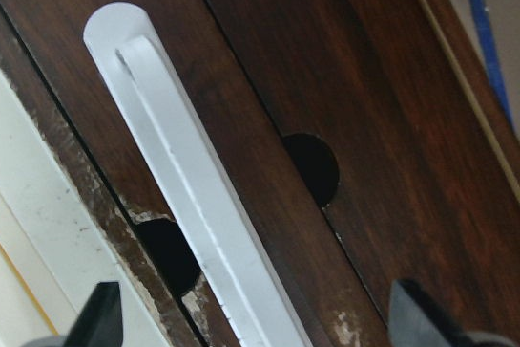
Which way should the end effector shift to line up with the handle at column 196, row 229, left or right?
Left
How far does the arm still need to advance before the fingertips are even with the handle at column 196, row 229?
Approx. 2.9 centimeters
